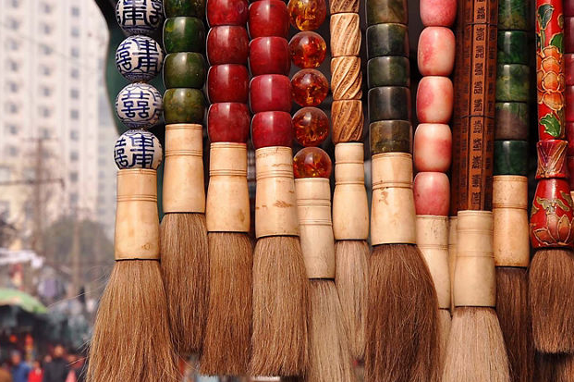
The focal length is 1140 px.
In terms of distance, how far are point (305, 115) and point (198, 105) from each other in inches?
8.9

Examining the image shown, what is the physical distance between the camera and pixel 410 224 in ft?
7.65

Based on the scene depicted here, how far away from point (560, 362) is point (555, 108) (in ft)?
1.71

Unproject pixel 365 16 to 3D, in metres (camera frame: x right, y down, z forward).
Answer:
(0.17, -0.37, 2.45)

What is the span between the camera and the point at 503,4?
246 cm

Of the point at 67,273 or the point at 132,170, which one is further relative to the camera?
the point at 67,273

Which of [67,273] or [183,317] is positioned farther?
[67,273]

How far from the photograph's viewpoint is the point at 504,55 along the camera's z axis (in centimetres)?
243

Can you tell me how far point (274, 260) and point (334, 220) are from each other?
7.1 inches

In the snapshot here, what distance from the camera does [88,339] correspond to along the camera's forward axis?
98.2 inches

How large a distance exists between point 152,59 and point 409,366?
824mm

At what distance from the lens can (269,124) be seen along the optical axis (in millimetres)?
2363

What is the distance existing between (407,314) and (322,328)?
17 cm

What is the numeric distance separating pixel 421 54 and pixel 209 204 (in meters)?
0.54

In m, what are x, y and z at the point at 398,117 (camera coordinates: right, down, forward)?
(0.23, -0.15, 2.38)

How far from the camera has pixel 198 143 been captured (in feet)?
7.75

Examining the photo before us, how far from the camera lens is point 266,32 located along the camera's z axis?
7.90 ft

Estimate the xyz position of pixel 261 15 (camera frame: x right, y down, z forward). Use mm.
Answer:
(-54, -370, 2409)

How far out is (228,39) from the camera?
94.4 inches

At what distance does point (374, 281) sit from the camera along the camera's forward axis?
2.28m

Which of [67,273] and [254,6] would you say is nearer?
[254,6]
